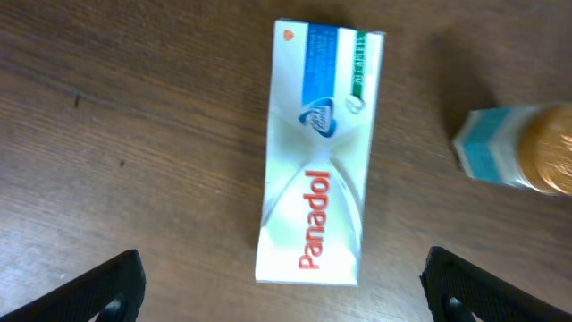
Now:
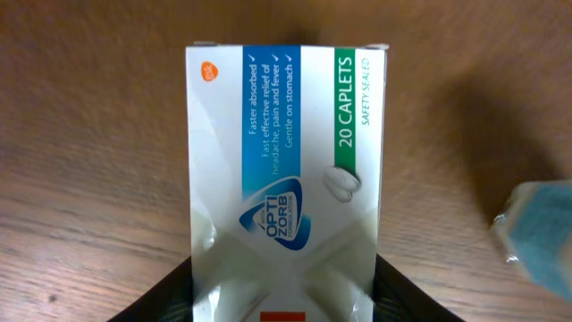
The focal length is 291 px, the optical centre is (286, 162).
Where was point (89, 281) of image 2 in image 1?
[156, 152]
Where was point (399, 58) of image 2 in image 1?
[399, 13]
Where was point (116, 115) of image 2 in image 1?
[190, 27]
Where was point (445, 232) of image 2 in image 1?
[419, 141]
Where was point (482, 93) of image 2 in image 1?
[454, 45]
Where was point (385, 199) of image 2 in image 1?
[380, 112]
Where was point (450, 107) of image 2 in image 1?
[431, 52]
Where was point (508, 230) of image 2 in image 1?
[461, 140]
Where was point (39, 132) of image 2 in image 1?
[129, 33]
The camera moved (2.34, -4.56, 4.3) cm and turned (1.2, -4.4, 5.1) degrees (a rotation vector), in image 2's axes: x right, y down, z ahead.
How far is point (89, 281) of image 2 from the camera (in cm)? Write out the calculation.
Match in image 1: (156, 152)
Lens distortion: small
With the camera's turn undone = (156, 152) rotated by (-1.2, 4.4, -5.1) degrees = (182, 169)
Disparity in y = 169 − 281 = -112 px
Pixels from centre = 169 − 162 = 7 px
Depth = (focal length × move down − pixels from centre × move ahead) / disparity = (291 × (-4.56) − 7 × 4.3) / (-112) = (-1326.96 − 30.1) / (-112) = -1357.06 / (-112) = 12.1 cm
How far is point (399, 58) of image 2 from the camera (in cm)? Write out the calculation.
Match in image 1: (399, 13)
Lens distortion: small
With the camera's turn undone = (399, 13) rotated by (-1.2, 4.4, -5.1) degrees = (410, 5)
Disparity in y = 5 − 58 = -53 px
Pixels from centre = 5 − 162 = -157 px
Depth = (focal length × move down − pixels from centre × move ahead) / disparity = (291 × (-4.56) − (-157) × 4.3) / (-53) = (-1326.96 − (-675.1)) / (-53) = -651.86 / (-53) = 12.3 cm
